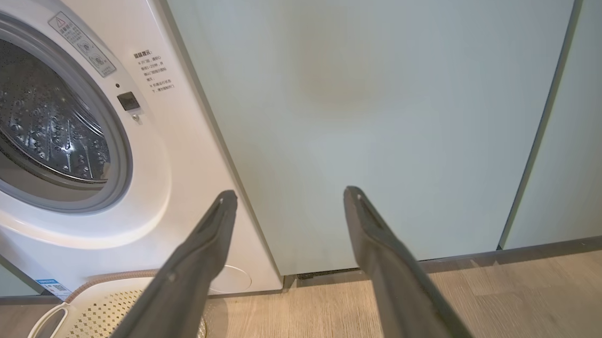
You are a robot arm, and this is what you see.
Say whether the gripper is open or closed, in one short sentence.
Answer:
The gripper is open.
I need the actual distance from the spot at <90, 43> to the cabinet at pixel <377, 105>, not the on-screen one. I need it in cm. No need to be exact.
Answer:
35 centimeters
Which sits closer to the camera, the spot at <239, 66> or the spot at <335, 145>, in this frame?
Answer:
the spot at <239, 66>
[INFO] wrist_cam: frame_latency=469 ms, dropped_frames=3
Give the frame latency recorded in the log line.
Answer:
469 ms
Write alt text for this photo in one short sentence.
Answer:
A robot gripper points toward a white front-loading washing machine and pale green panels above a wood-look floor.
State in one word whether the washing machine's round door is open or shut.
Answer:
Shut
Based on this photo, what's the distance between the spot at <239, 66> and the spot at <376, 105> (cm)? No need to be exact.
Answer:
17 centimeters
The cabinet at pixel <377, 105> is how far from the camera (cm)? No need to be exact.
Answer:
32 centimeters
